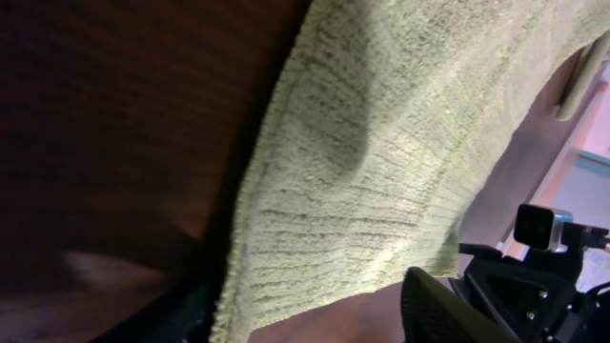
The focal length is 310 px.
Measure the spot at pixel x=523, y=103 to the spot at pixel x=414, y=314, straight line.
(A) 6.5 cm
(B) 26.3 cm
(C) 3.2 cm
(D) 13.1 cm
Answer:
B
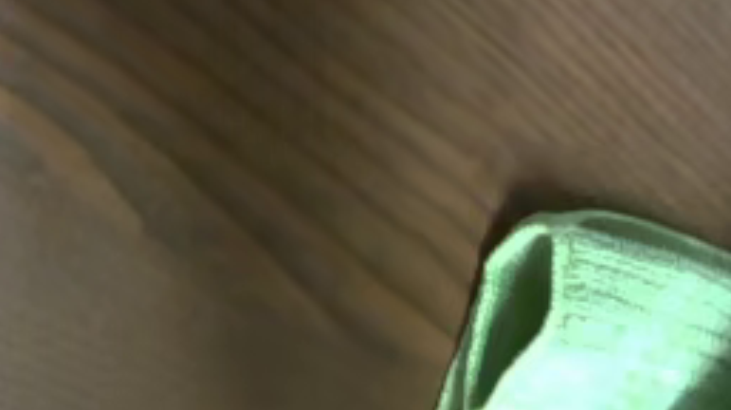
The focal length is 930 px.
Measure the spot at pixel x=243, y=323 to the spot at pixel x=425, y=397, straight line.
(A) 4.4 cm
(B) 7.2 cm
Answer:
B
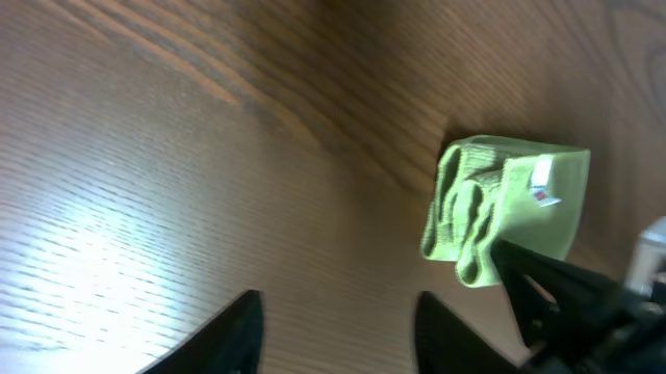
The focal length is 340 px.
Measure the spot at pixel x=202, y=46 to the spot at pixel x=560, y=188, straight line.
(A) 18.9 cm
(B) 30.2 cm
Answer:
B
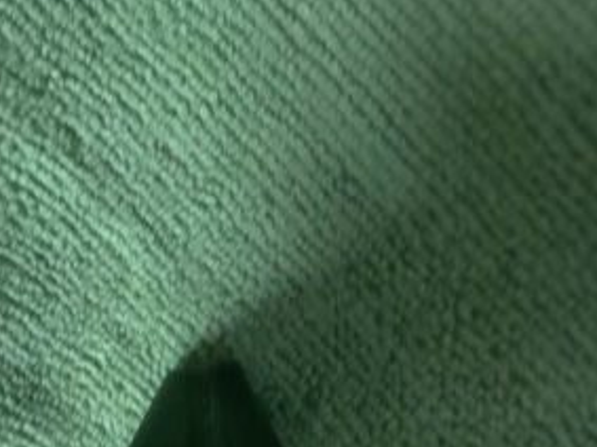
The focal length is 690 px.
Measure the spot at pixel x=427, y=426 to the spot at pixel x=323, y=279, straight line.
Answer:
2.3 cm
